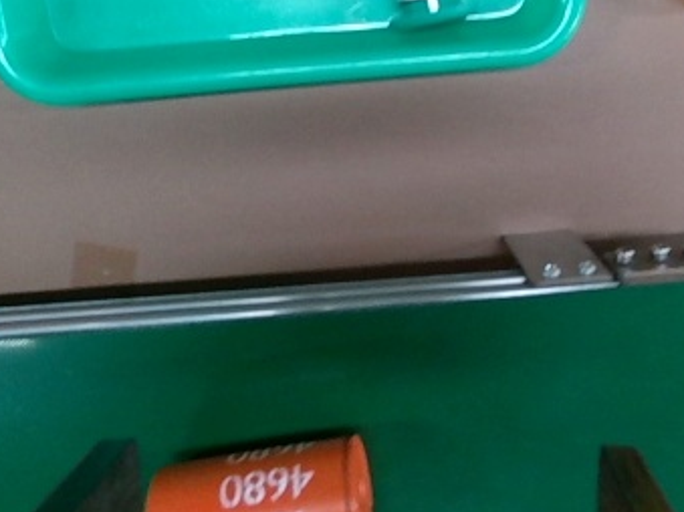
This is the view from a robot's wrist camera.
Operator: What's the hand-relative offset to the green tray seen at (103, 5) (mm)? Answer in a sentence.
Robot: Shift 130mm to the left, 116mm up and 194mm forward.
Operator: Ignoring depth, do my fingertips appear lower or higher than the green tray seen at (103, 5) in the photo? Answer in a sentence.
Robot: The fingertips are lower in the photo.
